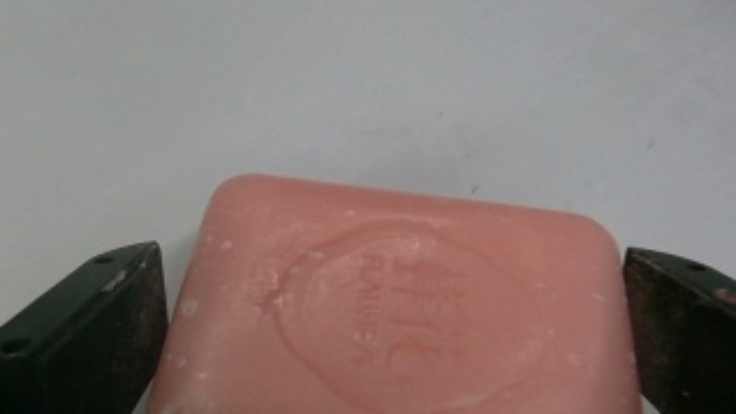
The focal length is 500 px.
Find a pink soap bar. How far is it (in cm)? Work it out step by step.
Pixel: (396, 361)
Opposite edges: (175, 315), (634, 377)
Size in the image = √((634 - 175)² + (377 - 315)²) = 463 px
Physical size ≈ 7.0 cm
Depth = focal length × physical size / size in the image = 500 × 7.0 / 463 = 7.6 cm
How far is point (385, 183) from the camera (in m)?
0.127
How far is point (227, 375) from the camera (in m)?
0.071
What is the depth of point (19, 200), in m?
0.121
